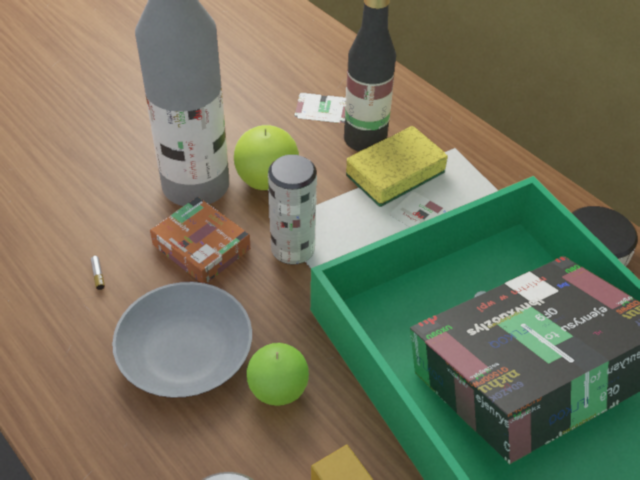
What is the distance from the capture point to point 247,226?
40.44 inches

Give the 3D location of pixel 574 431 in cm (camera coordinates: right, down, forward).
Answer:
(25.8, 19.4, 84.5)

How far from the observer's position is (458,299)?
0.953 metres

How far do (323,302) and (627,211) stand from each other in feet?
2.534

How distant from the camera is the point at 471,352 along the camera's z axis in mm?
808

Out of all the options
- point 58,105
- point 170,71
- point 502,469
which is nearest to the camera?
point 502,469

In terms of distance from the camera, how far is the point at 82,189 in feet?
3.489

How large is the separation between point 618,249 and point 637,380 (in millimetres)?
206

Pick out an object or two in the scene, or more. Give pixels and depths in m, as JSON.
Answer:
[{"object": "battery", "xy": [97, 273], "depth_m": 0.960}, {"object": "card", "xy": [321, 108], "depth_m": 1.177}]

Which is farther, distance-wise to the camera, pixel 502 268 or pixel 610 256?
pixel 502 268

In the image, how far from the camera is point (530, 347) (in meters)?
0.802

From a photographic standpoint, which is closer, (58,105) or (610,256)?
(610,256)

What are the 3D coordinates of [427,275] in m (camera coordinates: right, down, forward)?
(0.126, 0.042, 0.975)

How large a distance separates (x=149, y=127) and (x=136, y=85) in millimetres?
96

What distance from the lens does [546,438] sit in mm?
774

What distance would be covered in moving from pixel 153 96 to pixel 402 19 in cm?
85.2

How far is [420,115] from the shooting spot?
1.172 meters

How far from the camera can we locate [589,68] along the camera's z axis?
1.353 m
